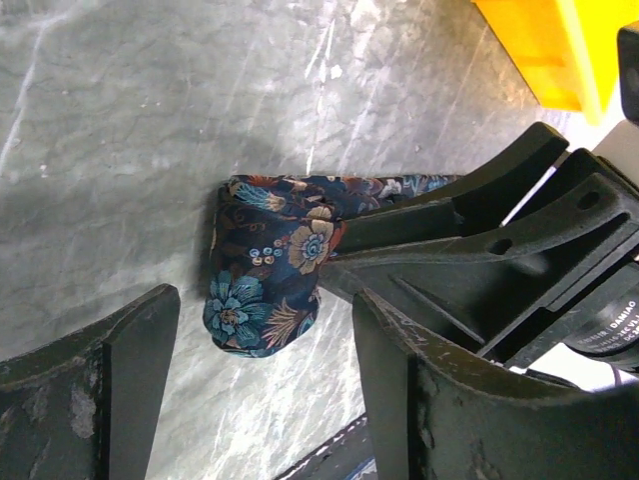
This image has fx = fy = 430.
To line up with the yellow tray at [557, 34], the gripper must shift right.
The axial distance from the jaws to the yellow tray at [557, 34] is 206 mm.
